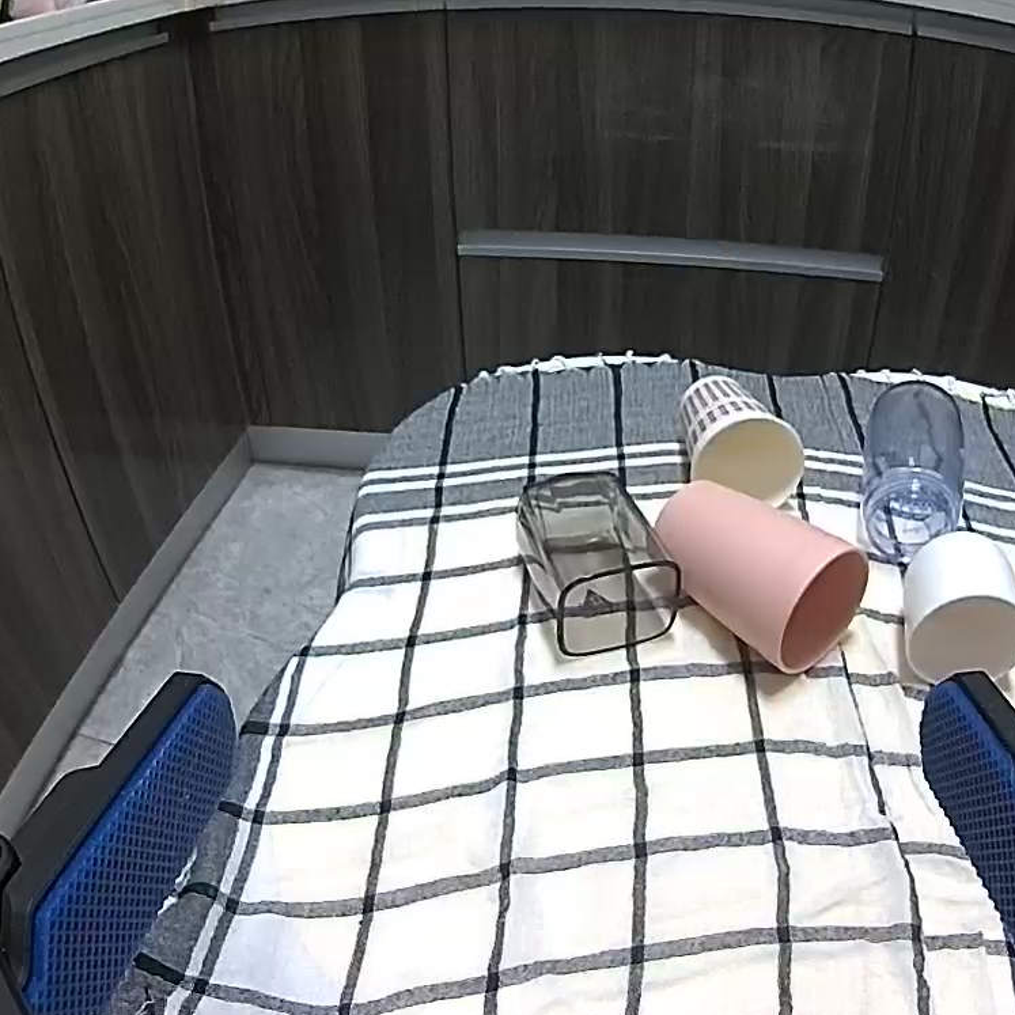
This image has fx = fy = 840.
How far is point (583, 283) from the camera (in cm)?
114.8
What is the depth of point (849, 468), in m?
0.580
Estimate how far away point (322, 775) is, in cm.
36.3
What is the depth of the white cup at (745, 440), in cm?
55.6
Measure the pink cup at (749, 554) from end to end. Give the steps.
Actual span ≈ 12.0 cm
Edges: (674, 495), (845, 629)
Apparent span = sqrt((845 - 674)^2 + (629 - 495)^2) = 217 px
